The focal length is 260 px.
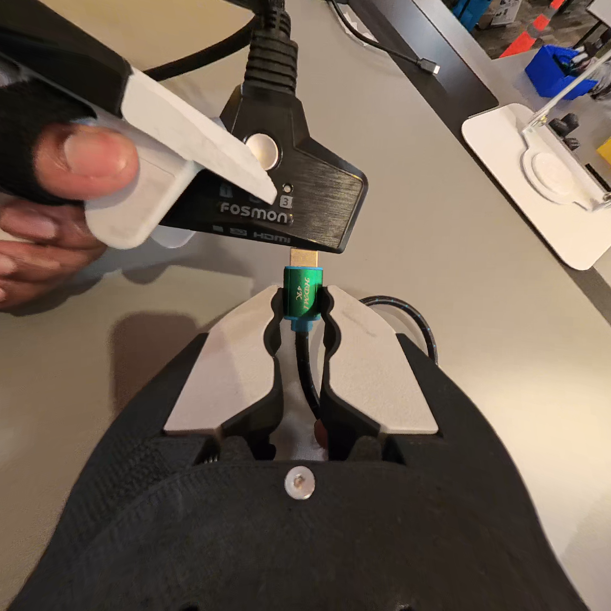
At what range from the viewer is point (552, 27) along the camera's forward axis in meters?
3.454

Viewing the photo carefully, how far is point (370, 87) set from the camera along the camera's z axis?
299 mm

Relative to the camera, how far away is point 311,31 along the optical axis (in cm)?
30.2

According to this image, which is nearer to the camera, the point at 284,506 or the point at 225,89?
the point at 284,506

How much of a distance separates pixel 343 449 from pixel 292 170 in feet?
0.547

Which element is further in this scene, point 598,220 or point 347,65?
point 598,220

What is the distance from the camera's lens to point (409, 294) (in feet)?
0.744

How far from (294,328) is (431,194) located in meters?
0.235

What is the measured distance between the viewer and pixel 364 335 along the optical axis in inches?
3.67

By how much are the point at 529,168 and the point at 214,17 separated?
39.5cm

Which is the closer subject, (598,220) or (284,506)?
(284,506)

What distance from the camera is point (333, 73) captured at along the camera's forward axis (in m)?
0.289

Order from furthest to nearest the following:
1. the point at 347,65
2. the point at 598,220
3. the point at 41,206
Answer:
the point at 598,220 → the point at 347,65 → the point at 41,206

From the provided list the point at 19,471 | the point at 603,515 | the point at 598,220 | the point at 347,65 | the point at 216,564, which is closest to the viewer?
the point at 216,564

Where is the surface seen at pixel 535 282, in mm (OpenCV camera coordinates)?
(243, -25, 271)

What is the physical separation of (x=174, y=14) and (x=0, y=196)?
0.943 feet

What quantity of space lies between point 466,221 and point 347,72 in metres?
0.219

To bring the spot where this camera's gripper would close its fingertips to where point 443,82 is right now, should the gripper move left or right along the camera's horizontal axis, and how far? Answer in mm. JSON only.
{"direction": "right", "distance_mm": 184}

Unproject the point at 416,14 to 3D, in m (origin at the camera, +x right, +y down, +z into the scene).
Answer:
(0.163, -0.427, 0.375)

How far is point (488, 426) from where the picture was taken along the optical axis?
6.4cm

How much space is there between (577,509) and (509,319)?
156 mm

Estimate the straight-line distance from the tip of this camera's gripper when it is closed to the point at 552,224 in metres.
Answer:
0.342

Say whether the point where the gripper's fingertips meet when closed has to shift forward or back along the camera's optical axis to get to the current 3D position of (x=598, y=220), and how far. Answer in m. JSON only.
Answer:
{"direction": "forward", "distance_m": 0.182}

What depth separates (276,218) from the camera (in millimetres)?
117

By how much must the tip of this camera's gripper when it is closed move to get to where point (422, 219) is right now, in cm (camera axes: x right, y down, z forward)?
(11.8, -7.8, 11.3)

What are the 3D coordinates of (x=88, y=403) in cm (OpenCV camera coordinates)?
(-12.5, 5.6, 14.8)

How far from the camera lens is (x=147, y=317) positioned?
16.9cm
